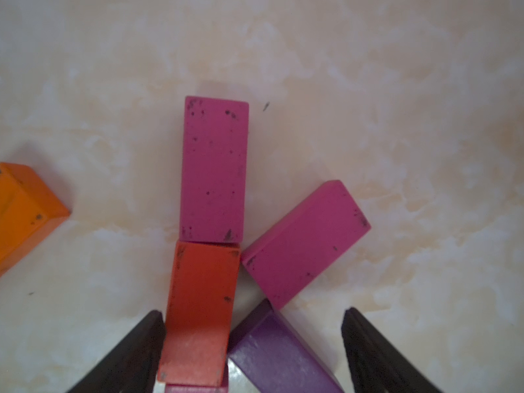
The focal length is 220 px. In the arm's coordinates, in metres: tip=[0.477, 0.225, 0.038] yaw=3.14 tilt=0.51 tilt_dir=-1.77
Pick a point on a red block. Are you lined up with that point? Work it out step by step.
Red block: pixel (200, 306)
Spot straight below the gripper: (246, 299)
Offset right in the image ≈ -0.023 m
Offset up in the image ≈ 0.004 m
Image right, in the arm's axes = (cos(yaw), sin(yaw)) = (cos(3.14), sin(3.14)) = (-1.000, 0.002)
Image up, in the arm's axes = (-sin(yaw), cos(yaw)) = (-0.002, -1.000)
Move = offset right × image right + offset up × image up = -0.023 × (-1.000, 0.002) + 0.004 × (-0.002, -1.000) = (0.023, -0.004) m
Target = tip + move = (0.477, 0.225) + (0.023, -0.004) = (0.500, 0.221) m
Distance to move = √(0.023² + (-0.004)²) = 0.023 m
Lined up (within 0.02 m)? 0.023 ≥ 0.02, so no
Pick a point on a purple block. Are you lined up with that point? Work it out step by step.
Purple block: pixel (278, 357)
Spot straight below the gripper: (246, 299)
Offset right in the image ≈ 0.015 m
Offset up in the image ≈ -0.021 m
Image right, in the arm's axes = (cos(yaw), sin(yaw)) = (cos(3.14), sin(3.14)) = (-1.000, 0.002)
Image up, in the arm's axes = (-sin(yaw), cos(yaw)) = (-0.002, -1.000)
Move = offset right × image right + offset up × image up = 0.015 × (-1.000, 0.002) + (-0.021) × (-0.002, -1.000) = (-0.015, 0.021) m
Target = tip + move = (0.477, 0.225) + (-0.015, 0.021) = (0.462, 0.246) m
Distance to move = √((-0.015)² + 0.021²) = 0.026 m
Lined up (within 0.02 m)? 0.026 ≥ 0.02, so no
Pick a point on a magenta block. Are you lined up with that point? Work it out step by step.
Magenta block: pixel (214, 169)
Spot straight below the gripper: (246, 299)
Offset right in the image ≈ -0.017 m
Offset up in the image ≈ 0.062 m
Image right, in the arm's axes = (cos(yaw), sin(yaw)) = (cos(3.14), sin(3.14)) = (-1.000, 0.002)
Image up, in the arm's axes = (-sin(yaw), cos(yaw)) = (-0.002, -1.000)
Move = offset right × image right + offset up × image up = -0.017 × (-1.000, 0.002) + 0.062 × (-0.002, -1.000) = (0.017, -0.062) m
Target = tip + move = (0.477, 0.225) + (0.017, -0.062) = (0.494, 0.163) m
Distance to move = √(0.017² + (-0.062)²) = 0.064 m
Lined up (within 0.02 m)? 0.064 ≥ 0.02, so no
